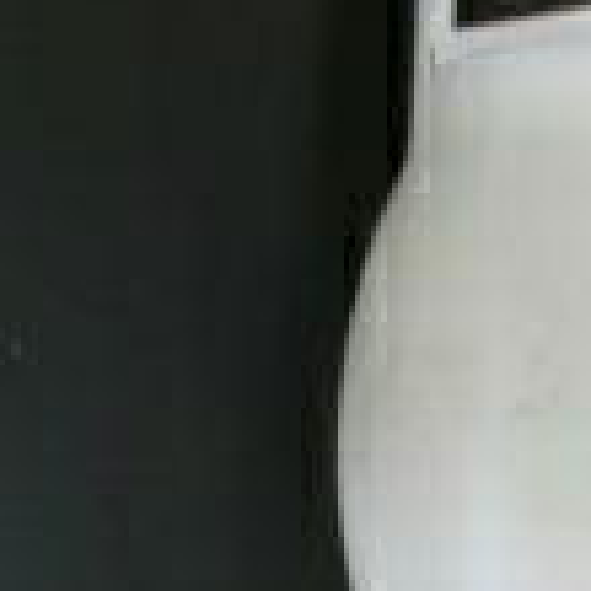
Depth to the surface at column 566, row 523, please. 8.2 cm.
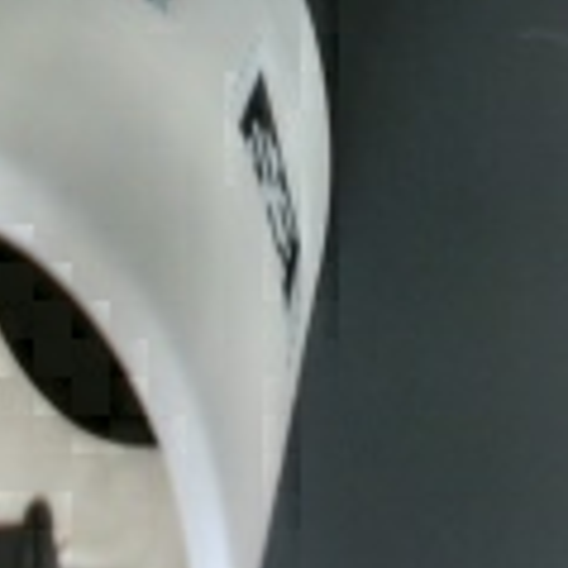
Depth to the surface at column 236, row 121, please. 11.5 cm.
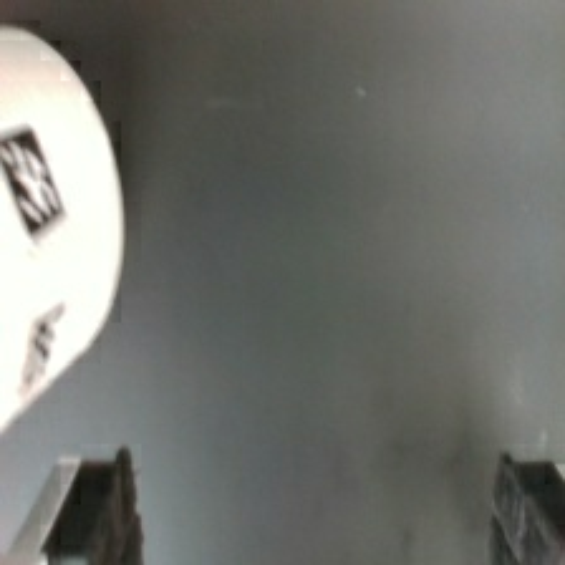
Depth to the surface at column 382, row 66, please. 18.8 cm.
